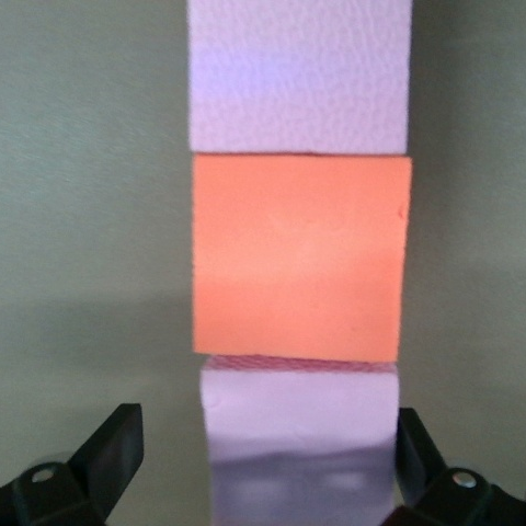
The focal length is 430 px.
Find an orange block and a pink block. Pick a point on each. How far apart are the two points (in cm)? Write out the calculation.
Orange block: pixel (299, 235), depth ≈ 12.0 cm
Pink block: pixel (293, 76), depth ≈ 11.2 cm
Gap across the image ≈ 4.1 cm
Depth gap = 12.0 - 11.2 = 0.8 cm
Straight-line distance = sqrt(gap across the image^2 + depth gap^2) = sqrt(4.1^2 + 0.8^2) = 4.2 cm
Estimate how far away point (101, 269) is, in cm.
18.5
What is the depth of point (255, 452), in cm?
13.1
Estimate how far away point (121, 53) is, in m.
0.173
